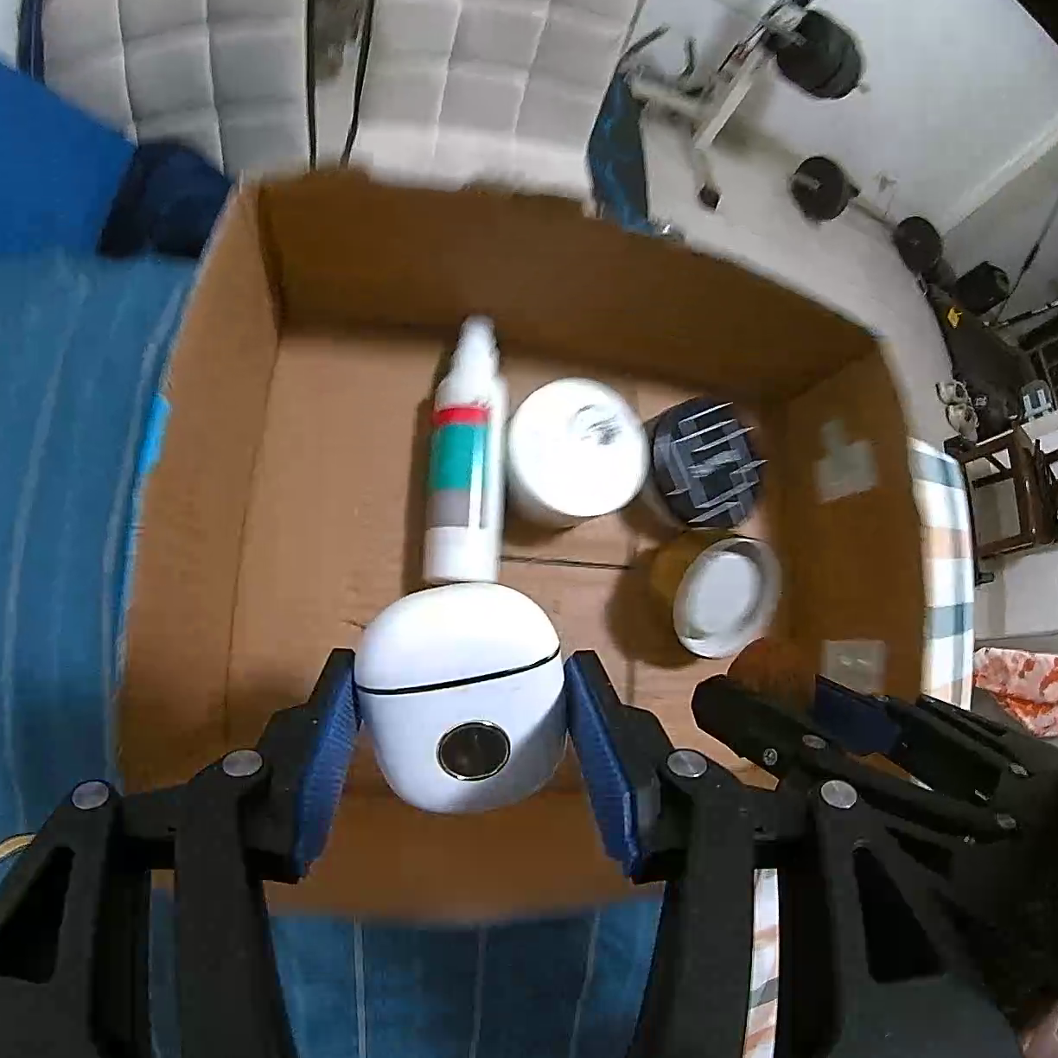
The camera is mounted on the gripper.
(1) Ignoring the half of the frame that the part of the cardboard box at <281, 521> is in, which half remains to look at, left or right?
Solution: right
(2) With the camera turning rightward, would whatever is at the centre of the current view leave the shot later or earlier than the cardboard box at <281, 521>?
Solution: later
